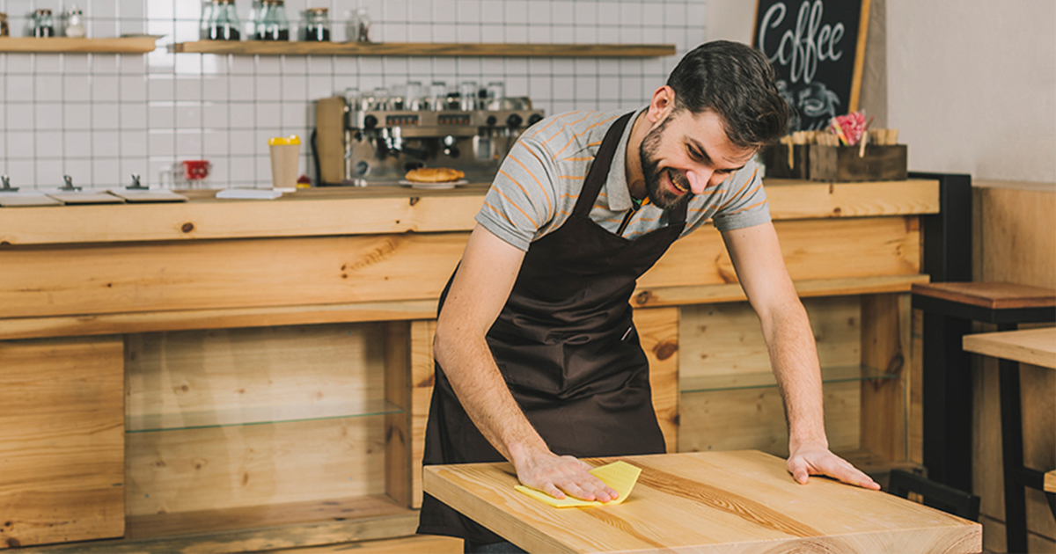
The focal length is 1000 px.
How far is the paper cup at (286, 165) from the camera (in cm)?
280.3
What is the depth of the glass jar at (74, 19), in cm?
432.4
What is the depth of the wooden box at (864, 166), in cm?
292.6
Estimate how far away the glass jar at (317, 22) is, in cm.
462.5
